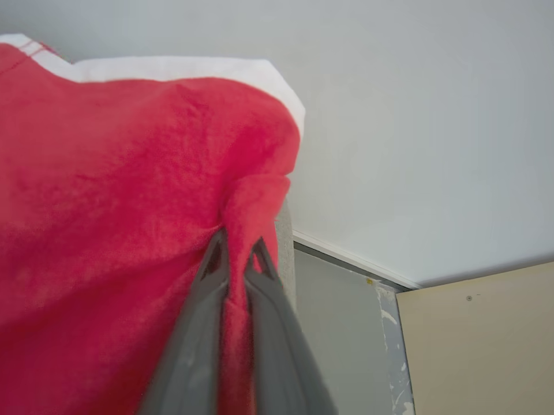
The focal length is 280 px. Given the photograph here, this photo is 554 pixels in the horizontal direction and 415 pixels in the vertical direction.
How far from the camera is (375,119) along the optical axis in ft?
1.364

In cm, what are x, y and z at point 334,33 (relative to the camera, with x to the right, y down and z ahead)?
(6.3, -19.3, 33.4)

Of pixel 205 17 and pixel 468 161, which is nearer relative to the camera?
pixel 205 17

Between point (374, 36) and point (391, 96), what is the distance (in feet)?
0.270

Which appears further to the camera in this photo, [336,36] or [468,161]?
[468,161]

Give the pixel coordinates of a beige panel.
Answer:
(512, 334)

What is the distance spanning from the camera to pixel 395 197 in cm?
52.2

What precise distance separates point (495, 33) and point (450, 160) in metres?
0.176

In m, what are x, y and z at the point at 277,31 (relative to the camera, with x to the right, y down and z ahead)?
(0.000, -0.197, 0.332)

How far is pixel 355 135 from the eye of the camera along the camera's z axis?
436 millimetres

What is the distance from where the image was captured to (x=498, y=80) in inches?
14.29

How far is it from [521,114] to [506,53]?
85 mm

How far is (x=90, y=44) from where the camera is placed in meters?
0.330

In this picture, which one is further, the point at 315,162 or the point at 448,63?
the point at 315,162

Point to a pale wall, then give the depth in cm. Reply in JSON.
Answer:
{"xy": [454, 115], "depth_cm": 40.4}

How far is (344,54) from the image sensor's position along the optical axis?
1.154 feet

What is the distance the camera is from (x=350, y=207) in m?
0.553

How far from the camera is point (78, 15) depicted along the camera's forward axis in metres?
0.305

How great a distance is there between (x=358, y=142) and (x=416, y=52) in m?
0.132
